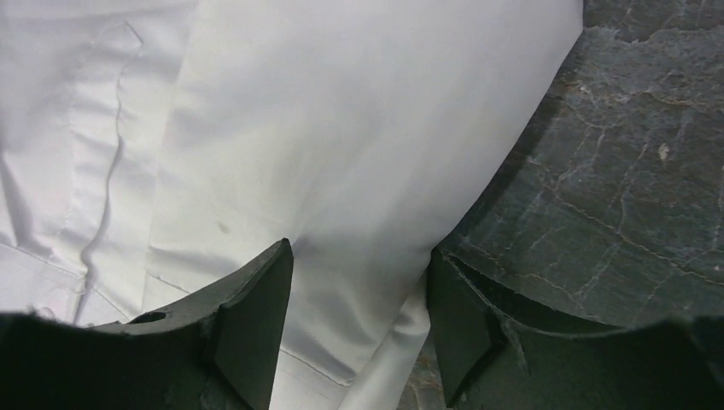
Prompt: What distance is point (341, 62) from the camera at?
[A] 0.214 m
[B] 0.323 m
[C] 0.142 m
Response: C

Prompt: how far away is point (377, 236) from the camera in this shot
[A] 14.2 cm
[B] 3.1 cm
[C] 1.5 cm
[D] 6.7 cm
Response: A

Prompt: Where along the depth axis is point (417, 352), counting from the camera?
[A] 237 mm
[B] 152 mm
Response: B

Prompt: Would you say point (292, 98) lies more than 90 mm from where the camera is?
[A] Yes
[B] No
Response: A

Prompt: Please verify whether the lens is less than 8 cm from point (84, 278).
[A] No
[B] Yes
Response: A

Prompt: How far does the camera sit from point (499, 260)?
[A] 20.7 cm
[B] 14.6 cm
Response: B

